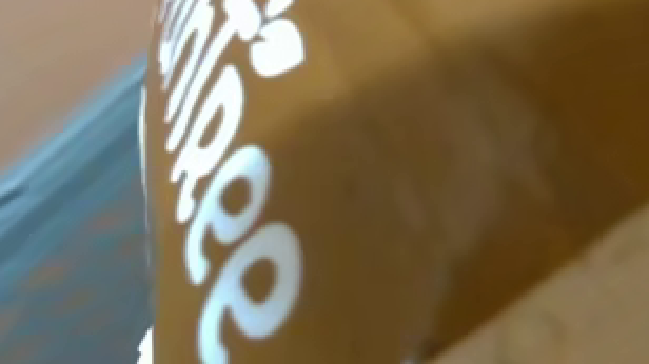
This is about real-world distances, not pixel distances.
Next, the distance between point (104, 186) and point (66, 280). about 4.9 cm
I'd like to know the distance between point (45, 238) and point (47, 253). about 0.8 cm
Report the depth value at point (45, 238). about 30.4 cm
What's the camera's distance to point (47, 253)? about 30.8 cm
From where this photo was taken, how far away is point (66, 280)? about 32.1 cm
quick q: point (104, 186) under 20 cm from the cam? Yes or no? no
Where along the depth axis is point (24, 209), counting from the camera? about 29.4 cm
